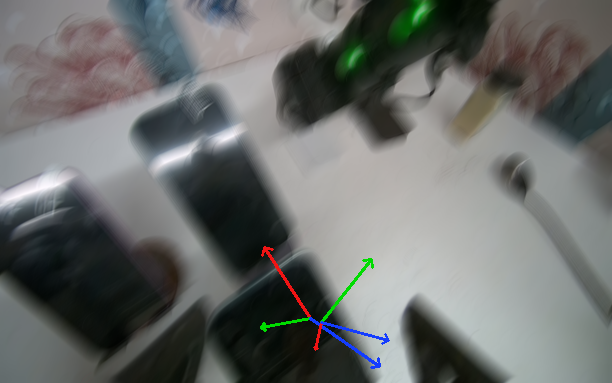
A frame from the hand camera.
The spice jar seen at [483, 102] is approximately 4.8 cm in width.
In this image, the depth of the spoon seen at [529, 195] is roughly 32.4 cm.
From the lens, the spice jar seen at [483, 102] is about 32.0 cm away.
